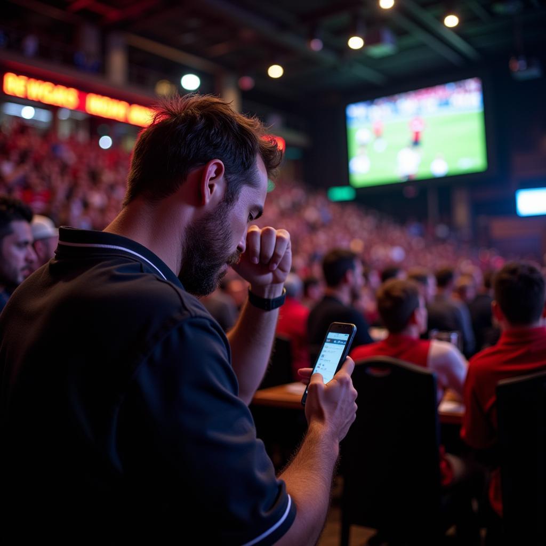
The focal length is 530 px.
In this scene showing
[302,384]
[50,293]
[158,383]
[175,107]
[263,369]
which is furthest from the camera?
[302,384]

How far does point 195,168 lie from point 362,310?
566 centimetres

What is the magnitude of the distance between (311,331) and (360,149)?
9208 mm

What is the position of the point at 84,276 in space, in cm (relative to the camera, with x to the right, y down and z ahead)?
(-30, 1, 86)

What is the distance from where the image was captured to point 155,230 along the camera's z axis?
99cm

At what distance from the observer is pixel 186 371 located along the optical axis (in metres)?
0.76

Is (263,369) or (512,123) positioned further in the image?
(512,123)

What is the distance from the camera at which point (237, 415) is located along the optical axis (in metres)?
0.80

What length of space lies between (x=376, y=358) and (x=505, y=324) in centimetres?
56

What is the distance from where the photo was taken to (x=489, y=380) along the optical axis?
215cm

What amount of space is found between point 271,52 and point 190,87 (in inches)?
111

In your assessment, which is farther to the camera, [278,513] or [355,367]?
[355,367]

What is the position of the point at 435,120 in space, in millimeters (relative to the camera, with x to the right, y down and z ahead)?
(3513, -3305, 11516)

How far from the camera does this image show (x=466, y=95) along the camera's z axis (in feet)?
36.3

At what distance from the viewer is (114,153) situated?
40.5 feet

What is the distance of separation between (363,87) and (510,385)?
17982mm

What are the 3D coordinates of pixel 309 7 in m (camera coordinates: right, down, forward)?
(0.83, -6.06, 12.13)

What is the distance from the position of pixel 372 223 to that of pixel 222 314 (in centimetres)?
1445

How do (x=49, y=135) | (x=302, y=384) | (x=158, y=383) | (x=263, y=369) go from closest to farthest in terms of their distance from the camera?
(x=158, y=383), (x=263, y=369), (x=302, y=384), (x=49, y=135)

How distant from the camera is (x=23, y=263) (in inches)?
95.8

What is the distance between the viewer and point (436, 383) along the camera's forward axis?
83.7 inches

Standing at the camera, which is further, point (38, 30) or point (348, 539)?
point (38, 30)

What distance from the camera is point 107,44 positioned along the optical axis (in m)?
13.7
